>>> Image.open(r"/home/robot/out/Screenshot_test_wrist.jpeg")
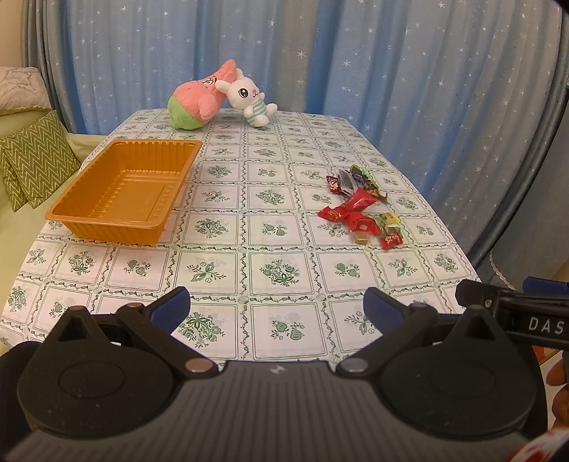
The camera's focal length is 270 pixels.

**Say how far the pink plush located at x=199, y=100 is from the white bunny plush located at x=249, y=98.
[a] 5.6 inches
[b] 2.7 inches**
a

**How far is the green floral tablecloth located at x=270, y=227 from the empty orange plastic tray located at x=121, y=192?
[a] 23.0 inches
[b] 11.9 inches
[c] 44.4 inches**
b

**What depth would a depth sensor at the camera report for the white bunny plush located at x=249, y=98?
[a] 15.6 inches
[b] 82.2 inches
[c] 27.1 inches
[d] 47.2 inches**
c

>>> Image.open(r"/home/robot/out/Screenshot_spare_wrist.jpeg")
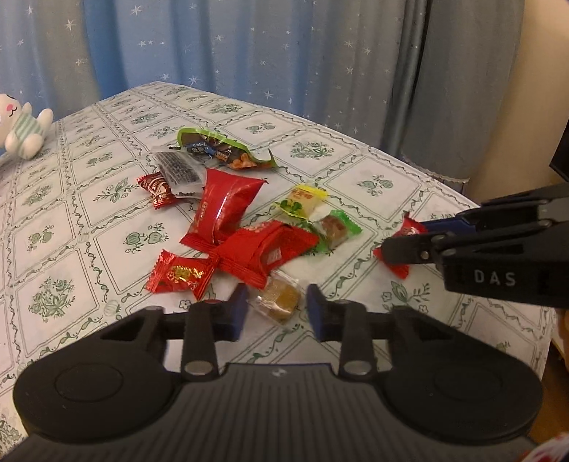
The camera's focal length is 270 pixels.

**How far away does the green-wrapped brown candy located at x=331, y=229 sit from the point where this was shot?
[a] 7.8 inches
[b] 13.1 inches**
a

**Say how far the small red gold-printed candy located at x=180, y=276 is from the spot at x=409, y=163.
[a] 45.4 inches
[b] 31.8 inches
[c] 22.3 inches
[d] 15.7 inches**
a

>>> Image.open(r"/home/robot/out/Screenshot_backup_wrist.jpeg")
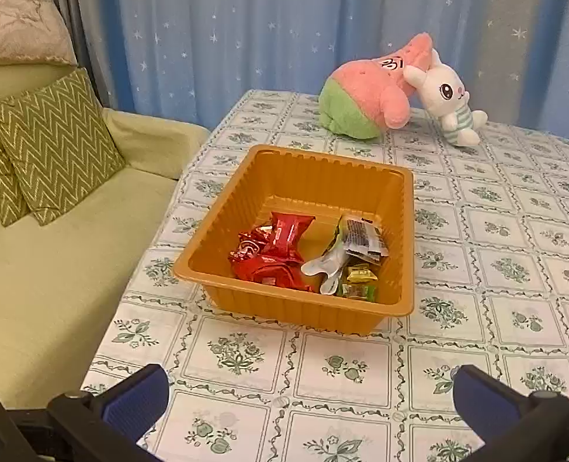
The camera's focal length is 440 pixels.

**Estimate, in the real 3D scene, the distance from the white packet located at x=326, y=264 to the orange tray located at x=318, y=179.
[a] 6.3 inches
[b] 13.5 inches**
a

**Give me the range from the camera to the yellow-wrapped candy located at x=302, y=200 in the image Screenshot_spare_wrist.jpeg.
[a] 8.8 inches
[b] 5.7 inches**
a

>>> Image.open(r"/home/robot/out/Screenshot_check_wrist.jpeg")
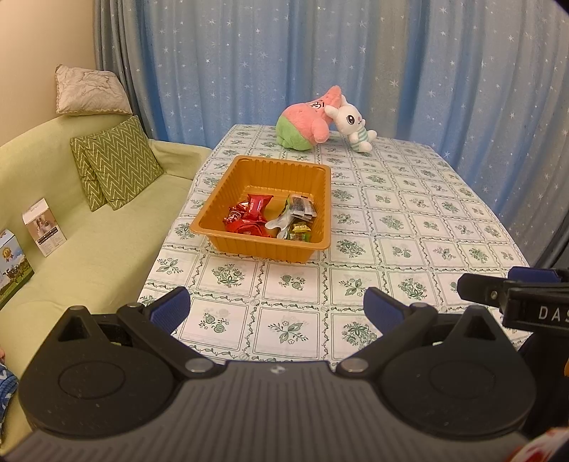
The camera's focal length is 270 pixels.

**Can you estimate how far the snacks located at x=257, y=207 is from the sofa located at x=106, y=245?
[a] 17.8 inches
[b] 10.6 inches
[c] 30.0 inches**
c

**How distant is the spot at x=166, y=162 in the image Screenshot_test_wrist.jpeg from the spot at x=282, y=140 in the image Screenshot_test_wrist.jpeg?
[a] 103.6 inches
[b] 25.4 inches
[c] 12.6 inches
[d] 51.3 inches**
c

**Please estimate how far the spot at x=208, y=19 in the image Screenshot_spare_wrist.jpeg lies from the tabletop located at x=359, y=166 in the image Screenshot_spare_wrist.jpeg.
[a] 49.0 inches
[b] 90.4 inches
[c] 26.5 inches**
c

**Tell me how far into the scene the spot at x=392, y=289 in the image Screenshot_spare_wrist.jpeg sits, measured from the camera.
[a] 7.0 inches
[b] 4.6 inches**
a

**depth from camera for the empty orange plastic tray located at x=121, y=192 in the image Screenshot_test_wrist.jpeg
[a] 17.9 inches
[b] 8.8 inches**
a

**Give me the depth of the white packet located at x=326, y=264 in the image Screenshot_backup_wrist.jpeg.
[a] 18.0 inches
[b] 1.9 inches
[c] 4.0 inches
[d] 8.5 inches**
a

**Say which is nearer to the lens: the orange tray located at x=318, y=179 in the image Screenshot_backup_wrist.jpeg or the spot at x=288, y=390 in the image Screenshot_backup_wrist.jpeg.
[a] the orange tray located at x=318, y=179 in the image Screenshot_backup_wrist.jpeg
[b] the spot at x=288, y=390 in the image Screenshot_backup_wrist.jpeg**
b

